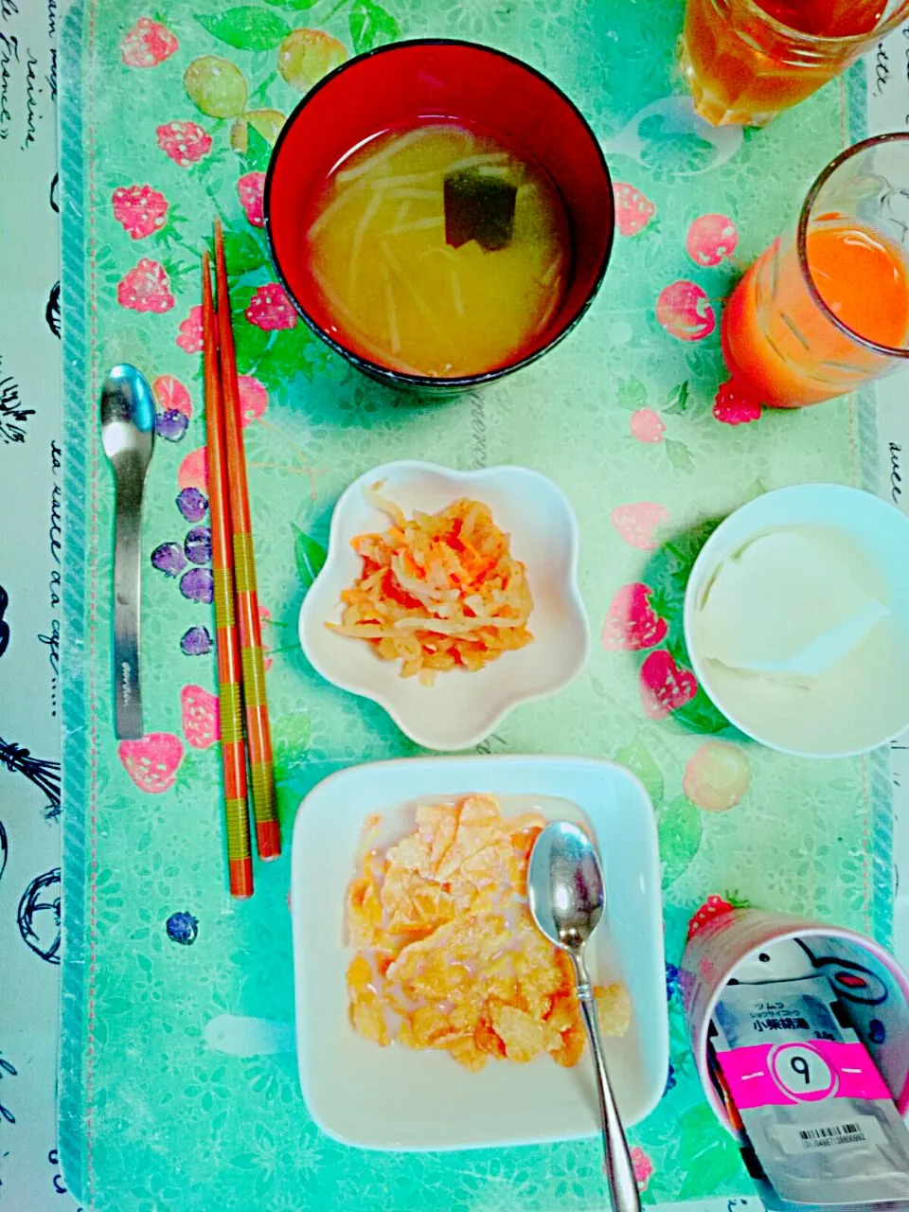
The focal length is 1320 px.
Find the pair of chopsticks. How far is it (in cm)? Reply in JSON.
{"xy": [237, 597], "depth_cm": 45.9}
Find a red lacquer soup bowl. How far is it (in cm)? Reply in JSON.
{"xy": [436, 100], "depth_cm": 43.8}
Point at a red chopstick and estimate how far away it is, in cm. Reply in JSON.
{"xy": [227, 613], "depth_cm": 45.7}
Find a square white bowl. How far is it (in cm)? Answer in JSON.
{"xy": [436, 1080], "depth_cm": 44.1}
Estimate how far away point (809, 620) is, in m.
0.46
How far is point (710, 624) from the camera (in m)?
0.45
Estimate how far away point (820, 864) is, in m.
0.47
